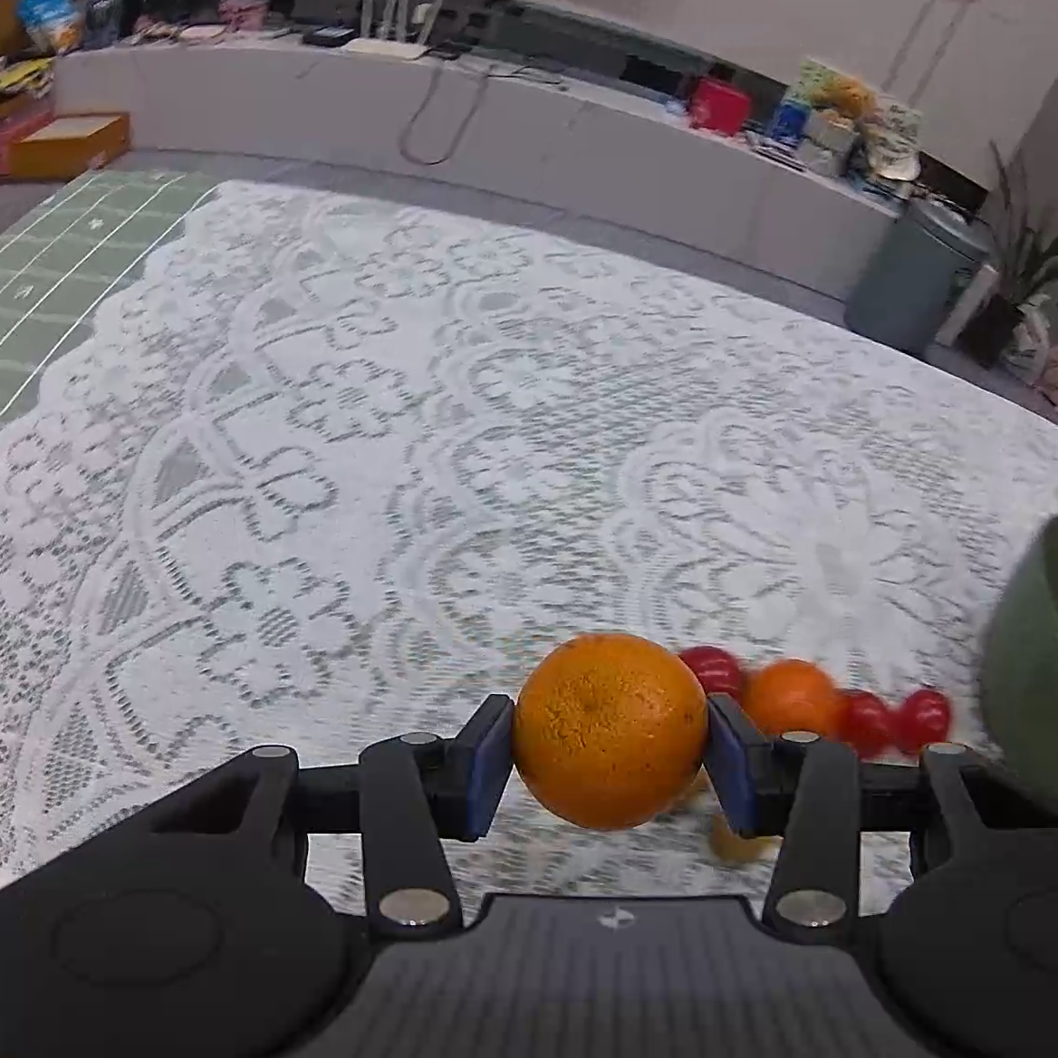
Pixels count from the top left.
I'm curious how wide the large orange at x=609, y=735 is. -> 40mm.
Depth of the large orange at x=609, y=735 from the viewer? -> 131mm.
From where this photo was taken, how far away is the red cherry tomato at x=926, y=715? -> 285mm.
